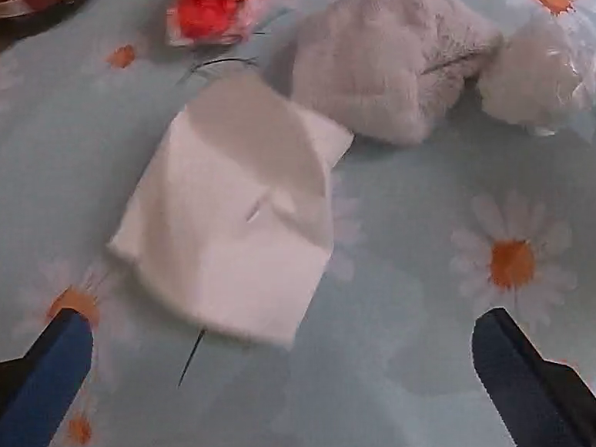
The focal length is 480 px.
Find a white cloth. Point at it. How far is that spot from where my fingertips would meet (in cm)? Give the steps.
Where the fingertips would meet: at (284, 306), depth: about 13.1 cm
White cloth: at (226, 229), depth: about 16.2 cm
Forward = object depth - fingertip depth = 16.2 - 13.1 = 3.1 cm
Right of the fingertips: about -2.0 cm
Down from the fingertips: about -1.9 cm
Distance = sqrt(forward^2 + right^2 + down^2) = sqrt(3.1^2 + (-2.0)^2 + (-1.9)^2) = 4.1 cm
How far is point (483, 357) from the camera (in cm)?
10.4
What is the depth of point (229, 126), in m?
0.17
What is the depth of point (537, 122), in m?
0.18
